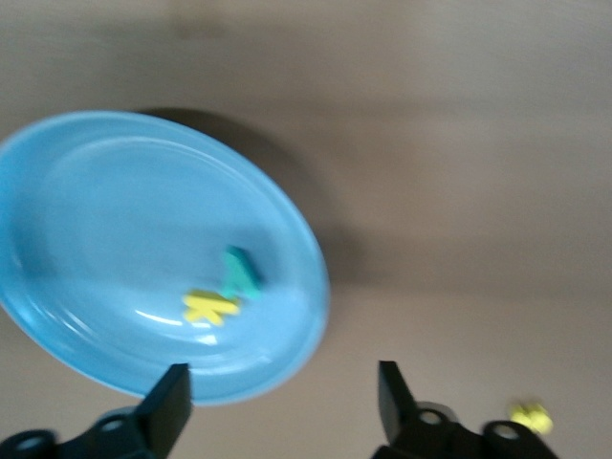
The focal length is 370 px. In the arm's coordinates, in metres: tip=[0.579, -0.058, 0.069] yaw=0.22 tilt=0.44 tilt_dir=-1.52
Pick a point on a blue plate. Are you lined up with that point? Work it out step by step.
Blue plate: pixel (115, 220)
Going straight down, the gripper lands at: (299, 286)
Gap right in the image ~ -0.107 m
Gap up in the image ~ 0.039 m
Image right, in the arm's axes = (cos(yaw), sin(yaw)) = (cos(0.22), sin(0.22)) = (0.976, 0.218)
Image up, in the arm's axes = (-sin(yaw), cos(yaw)) = (-0.218, 0.976)
Move = gap right * image right + gap up * image up = -0.107 * (0.976, 0.218) + 0.039 * (-0.218, 0.976) = (-0.113, 0.015) m
New position = tip + move = (0.579, -0.058) + (-0.113, 0.015) = (0.466, -0.043) m
Distance to move = sqrt((-0.113)**2 + 0.015**2) = 0.114 m
Lined up (within 0.02 m)? 0.114 >= 0.02, so no
